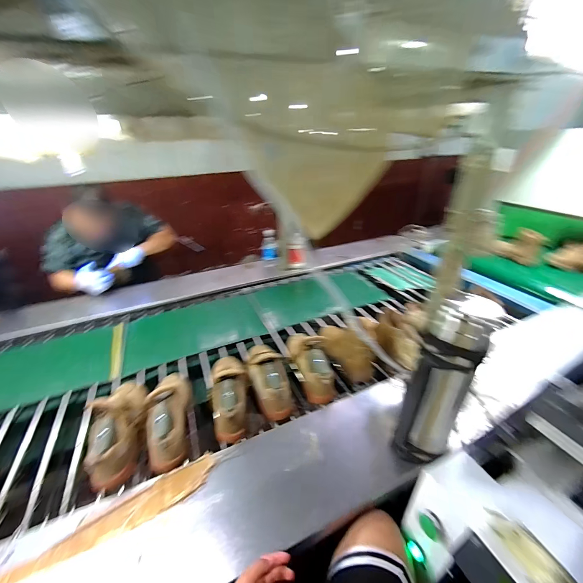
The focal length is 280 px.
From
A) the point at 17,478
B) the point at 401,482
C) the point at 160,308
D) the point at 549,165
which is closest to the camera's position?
the point at 401,482

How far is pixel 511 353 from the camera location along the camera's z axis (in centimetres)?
88.8

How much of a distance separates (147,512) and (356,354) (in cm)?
66.7

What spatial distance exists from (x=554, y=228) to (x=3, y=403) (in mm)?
2628

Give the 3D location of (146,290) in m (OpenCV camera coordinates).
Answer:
(-0.783, -0.005, 1.480)

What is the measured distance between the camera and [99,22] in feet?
0.747

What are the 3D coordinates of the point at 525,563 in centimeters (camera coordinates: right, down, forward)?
(32.3, 37.8, 38.1)

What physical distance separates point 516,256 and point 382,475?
154.0 centimetres

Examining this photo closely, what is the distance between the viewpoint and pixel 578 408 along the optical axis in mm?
386

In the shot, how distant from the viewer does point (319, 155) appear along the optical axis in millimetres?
410

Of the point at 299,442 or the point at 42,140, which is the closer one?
the point at 299,442

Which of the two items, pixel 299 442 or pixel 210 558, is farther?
pixel 299 442

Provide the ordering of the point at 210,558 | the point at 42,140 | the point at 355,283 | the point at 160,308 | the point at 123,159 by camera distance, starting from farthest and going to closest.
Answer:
the point at 355,283 > the point at 160,308 > the point at 123,159 > the point at 42,140 > the point at 210,558

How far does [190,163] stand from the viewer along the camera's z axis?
1.310 metres

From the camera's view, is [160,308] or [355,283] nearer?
[160,308]

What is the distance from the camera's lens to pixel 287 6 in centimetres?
31.3

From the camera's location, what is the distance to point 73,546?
0.519 metres

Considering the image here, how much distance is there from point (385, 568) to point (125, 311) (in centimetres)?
127.6

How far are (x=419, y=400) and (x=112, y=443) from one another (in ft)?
2.297

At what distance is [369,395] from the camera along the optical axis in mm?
786

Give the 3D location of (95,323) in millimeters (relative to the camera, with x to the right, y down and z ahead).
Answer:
(-858, 141, 1195)

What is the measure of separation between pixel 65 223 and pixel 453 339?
140.3cm

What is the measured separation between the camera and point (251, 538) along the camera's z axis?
1.757 ft
